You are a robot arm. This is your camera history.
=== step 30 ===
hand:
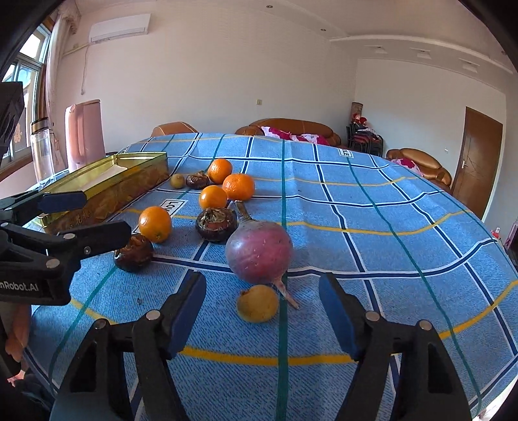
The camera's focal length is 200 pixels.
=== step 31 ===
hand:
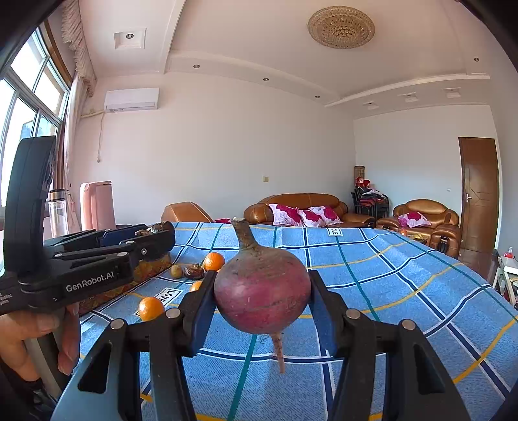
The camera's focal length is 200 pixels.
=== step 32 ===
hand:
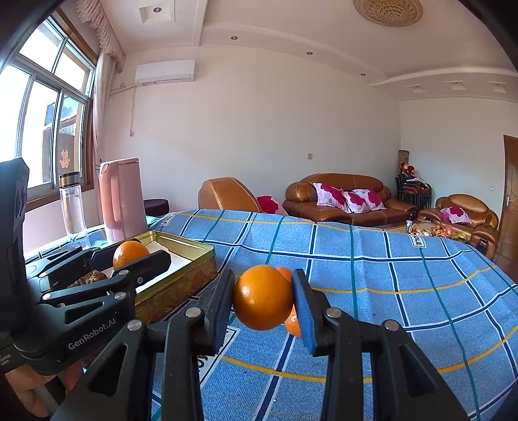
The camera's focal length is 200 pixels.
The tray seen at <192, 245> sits 0.36m from the camera.
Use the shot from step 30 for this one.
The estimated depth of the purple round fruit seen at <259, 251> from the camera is 0.13m.
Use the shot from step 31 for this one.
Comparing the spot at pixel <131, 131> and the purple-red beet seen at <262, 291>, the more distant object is the spot at pixel <131, 131>.
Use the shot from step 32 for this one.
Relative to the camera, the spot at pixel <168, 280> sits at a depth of 0.23m.
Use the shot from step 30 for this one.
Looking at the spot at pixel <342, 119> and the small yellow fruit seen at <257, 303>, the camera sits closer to the small yellow fruit seen at <257, 303>.
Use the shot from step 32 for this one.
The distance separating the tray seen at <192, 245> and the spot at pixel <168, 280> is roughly 0.13m.
